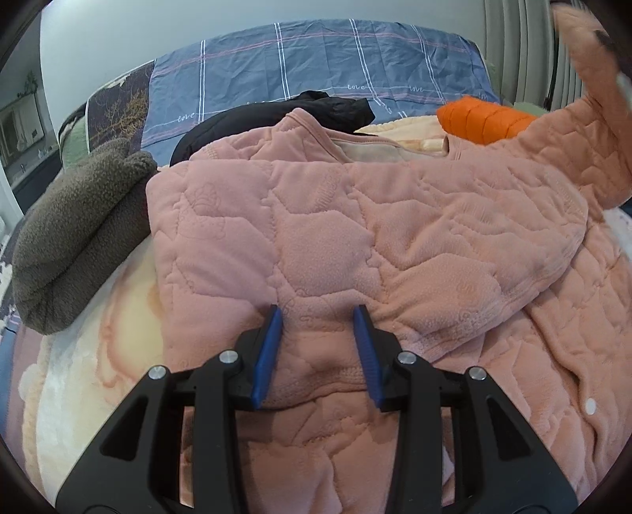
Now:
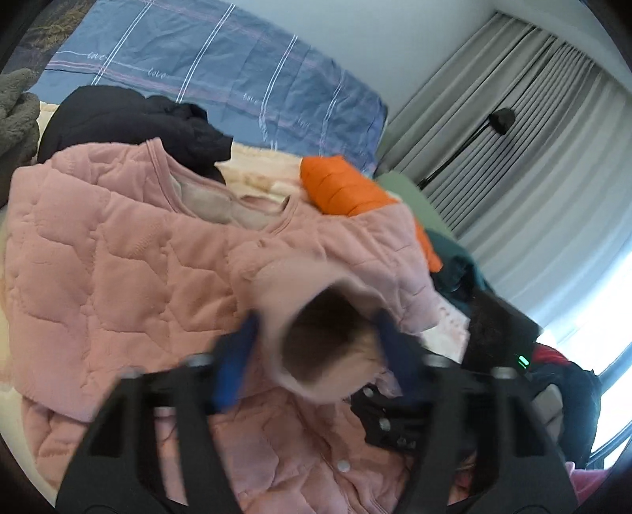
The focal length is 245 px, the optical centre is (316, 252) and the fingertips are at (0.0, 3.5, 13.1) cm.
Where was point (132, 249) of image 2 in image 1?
[316, 202]
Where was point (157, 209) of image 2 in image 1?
[329, 163]
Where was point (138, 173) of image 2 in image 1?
[292, 140]
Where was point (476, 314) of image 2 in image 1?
out of view
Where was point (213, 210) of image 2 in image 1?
[384, 158]
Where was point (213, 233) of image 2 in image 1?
[398, 168]
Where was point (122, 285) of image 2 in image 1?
[315, 241]
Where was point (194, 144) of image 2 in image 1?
[334, 112]
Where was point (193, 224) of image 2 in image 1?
[373, 166]
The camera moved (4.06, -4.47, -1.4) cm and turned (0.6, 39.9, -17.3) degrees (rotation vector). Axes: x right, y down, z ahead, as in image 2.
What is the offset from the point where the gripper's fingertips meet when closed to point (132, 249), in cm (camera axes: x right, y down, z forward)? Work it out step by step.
Same point in image 1: (316, 202)
Lens distortion: noticeable, but triangulation still works here
Corrected for the turn = (316, 202) rotated by (-0.6, -39.9, 17.3) degrees = (137, 163)
Disparity in y = 163 − 249 = -86 px
Pixels from centre = 163 − 252 = -89 px
Depth = (focal length × move down − pixels from centre × move ahead) ÷ disparity = (245 × (-4.47) − (-89) × (-1.4)) ÷ (-86) = (-1095.15 − 124.6) ÷ (-86) = -1219.75 ÷ (-86) = 14.2 cm
Right of the camera ≈ -13.5 cm
Down from the camera ≈ -0.2 cm
From the fingertips = (right, down, depth) − fingertips = (-13.5, -0.2, 14.2) − (0.0, 3.5, 13.1) = (-13.5, -3.7, 1.1) cm
Between the fingers? no
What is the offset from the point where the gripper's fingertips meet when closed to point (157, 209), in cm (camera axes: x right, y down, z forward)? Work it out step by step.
Same point in image 1: (329, 163)
Lens distortion: noticeable, but triangulation still works here
Corrected for the turn = (329, 163) rotated by (-0.6, -39.9, 17.3) degrees = (172, 129)
Disparity in y = 129 − 209 = -80 px
Pixels from centre = 129 − 252 = -123 px
Depth = (focal length × move down − pixels from centre × move ahead) ÷ disparity = (245 × (-4.47) − (-123) × (-1.4)) ÷ (-80) = (-1095.15 − 172.2) ÷ (-80) = -1267.35 ÷ (-80) = 15.8 cm
Right of the camera ≈ -12.2 cm
Down from the camera ≈ -3.4 cm
From the fingertips = (right, down, depth) − fingertips = (-12.2, -3.4, 15.8) − (0.0, 3.5, 13.1) = (-12.2, -6.9, 2.7) cm
Between the fingers? no
